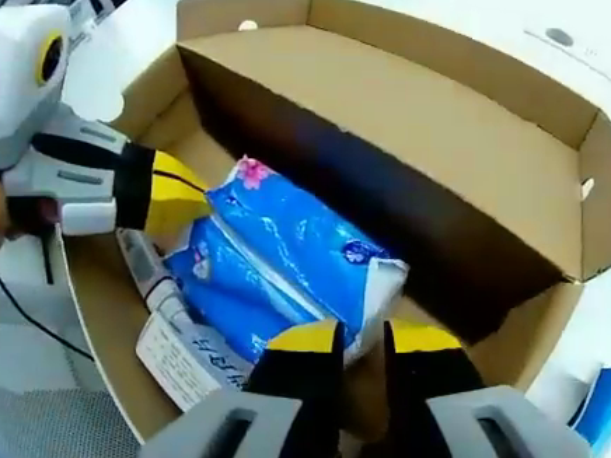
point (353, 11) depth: 8.5 inches
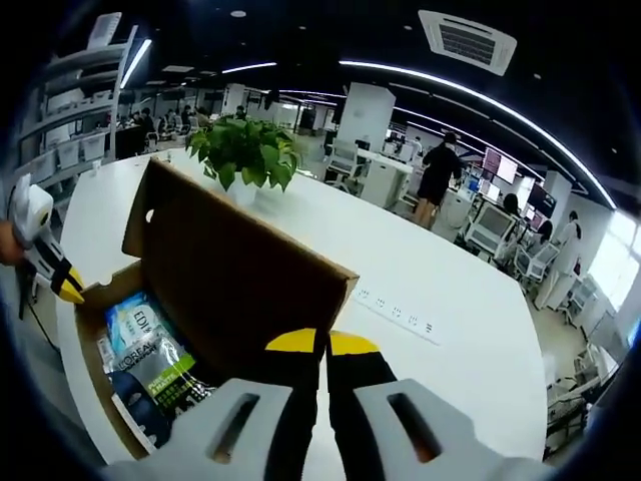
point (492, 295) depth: 20.8 inches
